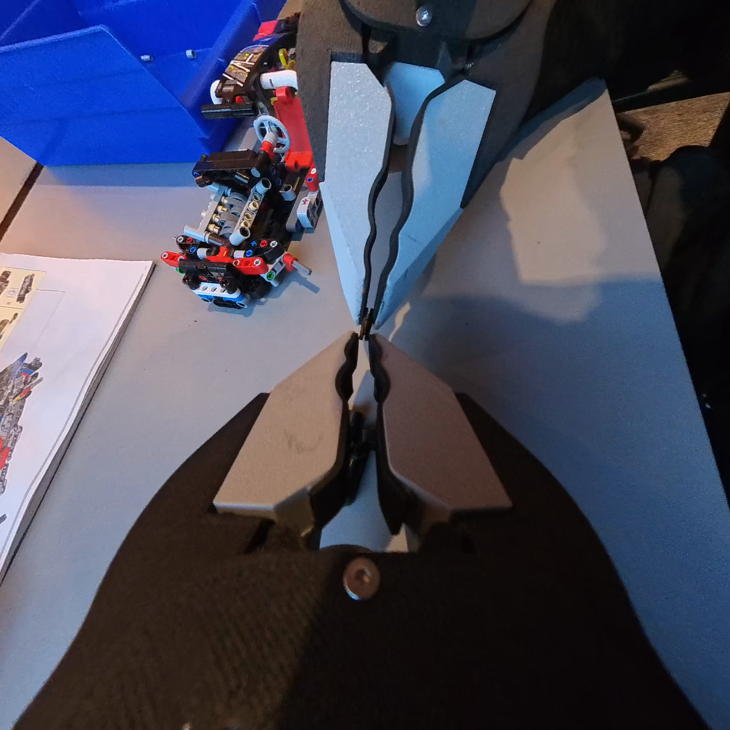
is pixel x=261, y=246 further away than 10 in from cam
no

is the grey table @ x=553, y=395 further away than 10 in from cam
no

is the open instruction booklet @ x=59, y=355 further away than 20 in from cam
no

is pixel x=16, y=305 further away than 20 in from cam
no

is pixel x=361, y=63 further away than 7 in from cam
no

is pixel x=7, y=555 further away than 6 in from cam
yes

